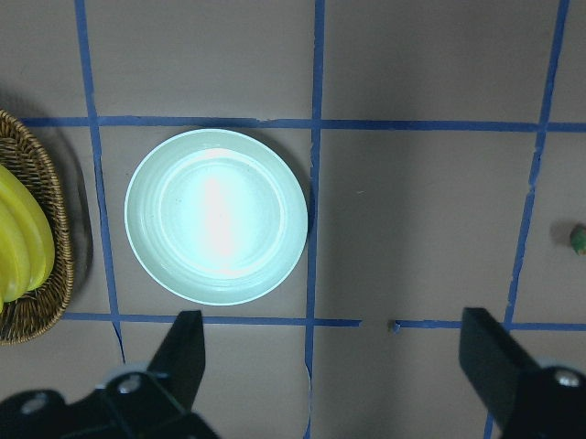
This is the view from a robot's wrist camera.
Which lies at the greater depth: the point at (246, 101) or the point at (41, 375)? point at (41, 375)
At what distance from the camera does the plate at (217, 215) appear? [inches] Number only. 19
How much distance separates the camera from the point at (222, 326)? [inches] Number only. 21
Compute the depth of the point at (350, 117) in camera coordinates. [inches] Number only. 18
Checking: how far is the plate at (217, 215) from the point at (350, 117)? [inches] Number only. 7
